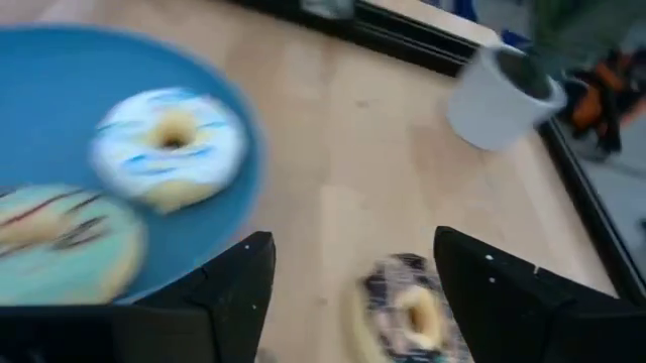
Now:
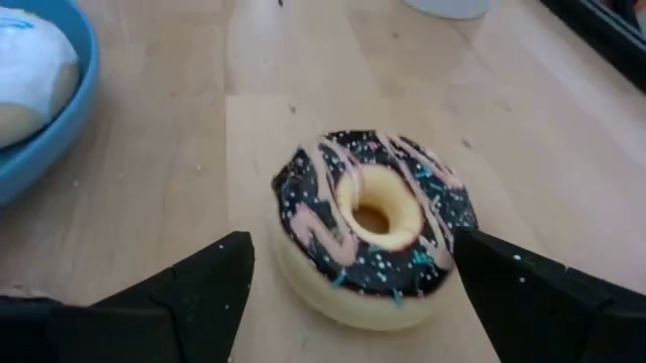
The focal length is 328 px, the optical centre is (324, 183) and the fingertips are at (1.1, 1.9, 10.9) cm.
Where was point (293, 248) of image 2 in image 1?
[369, 336]
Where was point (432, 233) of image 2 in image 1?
[448, 345]
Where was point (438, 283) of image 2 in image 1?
out of view
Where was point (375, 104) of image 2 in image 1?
[417, 218]
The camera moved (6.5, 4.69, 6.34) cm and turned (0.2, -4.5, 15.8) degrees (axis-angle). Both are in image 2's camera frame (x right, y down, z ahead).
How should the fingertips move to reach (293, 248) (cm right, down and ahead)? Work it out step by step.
Same point in image 1: (369, 336)
Lens distortion: small
Without the rotation = (369, 336) rotated by (-0.2, 4.5, -15.8) degrees = (437, 318)
Shift in x = 437 - 293 = 144 px
Pixels from centre = 437 - 324 = 113 px
Depth = (focal length * move right - pixels from centre * move ahead) / shift = (328 * 6.5 - 113 * 6.34) / 144 = (2132 - 716.42) / 144 = 1415.58 / 144 = 9.8 cm
Right of the camera = (x - centre x) * depth / focal length = (293 - 324) * 9.8 / 328 = -0.9 cm
Down from the camera = (y - centre y) * depth / focal length = (248 - 183) * 9.8 / 328 = 1.9 cm
From the fingertips = (right, down, depth) - fingertips = (-0.9, 1.9, 9.8) - (1.1, 1.9, 10.9) = (-2.0, 0.0, -1.1) cm
If I closed now, would that point be between the fingertips? yes
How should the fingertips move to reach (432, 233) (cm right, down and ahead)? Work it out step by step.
Same point in image 1: (448, 345)
Lens distortion: small
Without the rotation = (448, 345) rotated by (-0.2, 4.5, -15.8) degrees = (520, 308)
Shift in x = 520 - 432 = 88 px
Pixels from centre = 520 - 324 = 196 px
Depth = (focal length * move right - pixels from centre * move ahead) / shift = (328 * 6.5 - 196 * 6.34) / 88 = (2132 - 1242.64) / 88 = 889.36 / 88 = 10.1 cm
Right of the camera = (x - centre x) * depth / focal length = (432 - 324) * 10.1 / 328 = 3.3 cm
Down from the camera = (y - centre y) * depth / focal length = (233 - 183) * 10.1 / 328 = 1.5 cm
From the fingertips = (right, down, depth) - fingertips = (3.3, 1.5, 10.1) - (1.1, 1.9, 10.9) = (2.2, -0.4, -0.8) cm
If I closed now, would that point be between the fingertips? maybe
